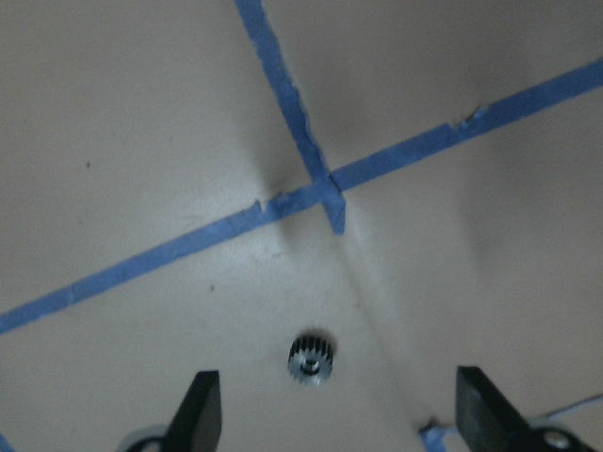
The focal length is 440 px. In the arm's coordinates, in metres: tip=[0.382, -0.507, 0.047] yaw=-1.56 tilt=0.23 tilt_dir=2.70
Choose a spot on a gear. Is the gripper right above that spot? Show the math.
Gear: at (311, 355)
Where the gripper would land: (339, 318)
Offset right in the image ≈ -0.013 m
Offset up in the image ≈ -0.017 m
Image right, in the arm's axes = (cos(yaw), sin(yaw)) = (cos(-1.56), sin(-1.56)) = (0.011, -1.000)
Image up, in the arm's axes = (-sin(yaw), cos(yaw)) = (1.000, 0.011)
Move = offset right × image right + offset up × image up = -0.013 × (0.011, -1.000) + (-0.017) × (1.000, 0.011) = (-0.017, 0.013) m
Goal = tip + move = (0.382, -0.507) + (-0.017, 0.013) = (0.365, -0.494) m
Distance to move = √((-0.017)² + 0.013²) = 0.021 m
Lined up (within 0.02 m)? 0.021 ≥ 0.02, so no
